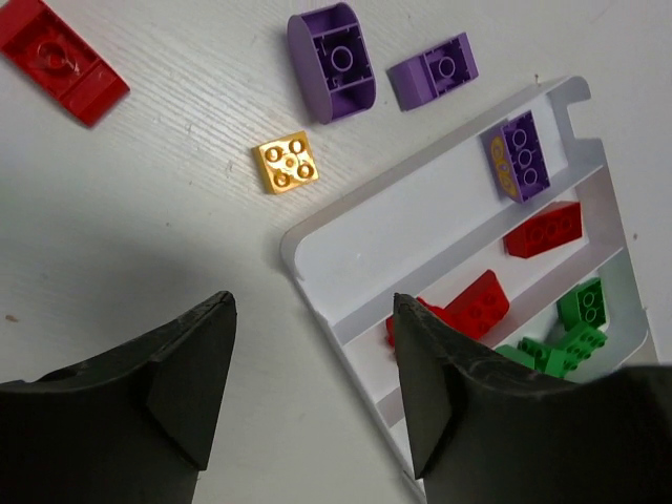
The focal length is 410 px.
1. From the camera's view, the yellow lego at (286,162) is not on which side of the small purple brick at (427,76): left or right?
Right
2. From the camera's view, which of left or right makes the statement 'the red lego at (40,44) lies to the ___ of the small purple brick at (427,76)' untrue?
Right
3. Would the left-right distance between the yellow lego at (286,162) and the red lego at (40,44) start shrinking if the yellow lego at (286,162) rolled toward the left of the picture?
Yes
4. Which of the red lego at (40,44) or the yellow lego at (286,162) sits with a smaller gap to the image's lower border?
The yellow lego
